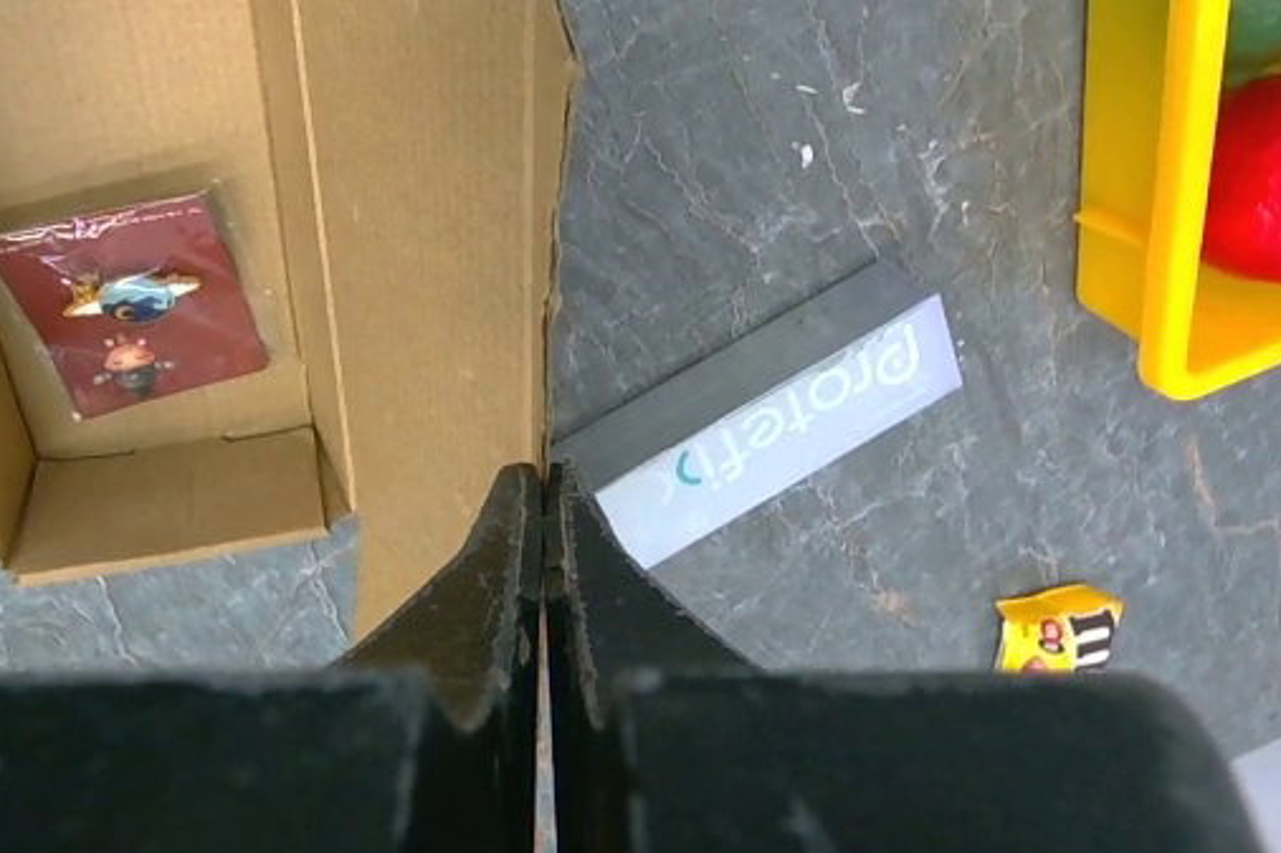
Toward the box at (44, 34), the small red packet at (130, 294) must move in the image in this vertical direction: up.
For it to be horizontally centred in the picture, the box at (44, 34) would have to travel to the right.
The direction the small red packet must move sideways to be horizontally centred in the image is right.
